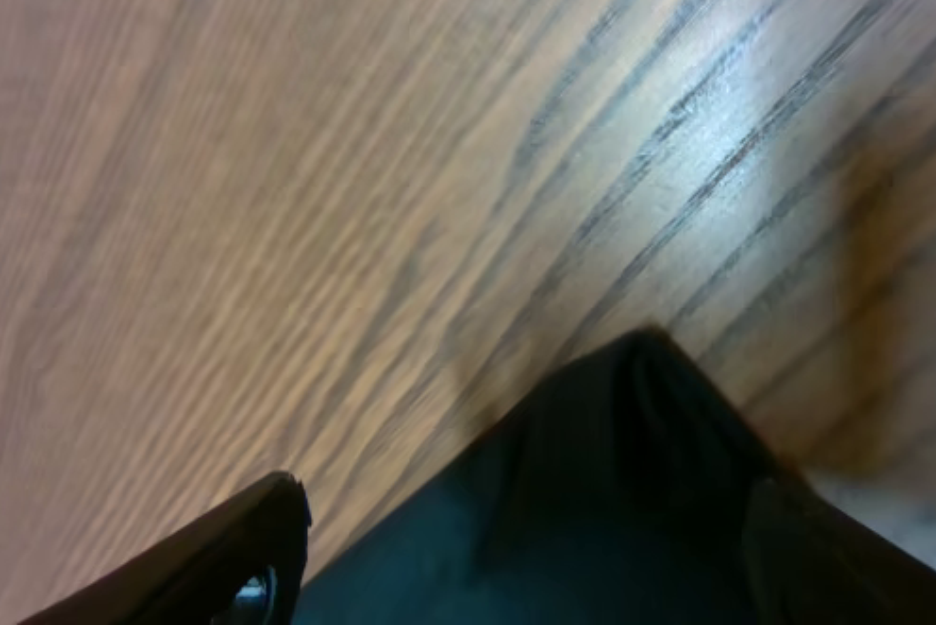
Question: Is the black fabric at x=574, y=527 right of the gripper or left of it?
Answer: For the black fabric at x=574, y=527, it's right.

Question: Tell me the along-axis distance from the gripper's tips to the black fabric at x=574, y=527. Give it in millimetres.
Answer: 22 mm from the fingertips.

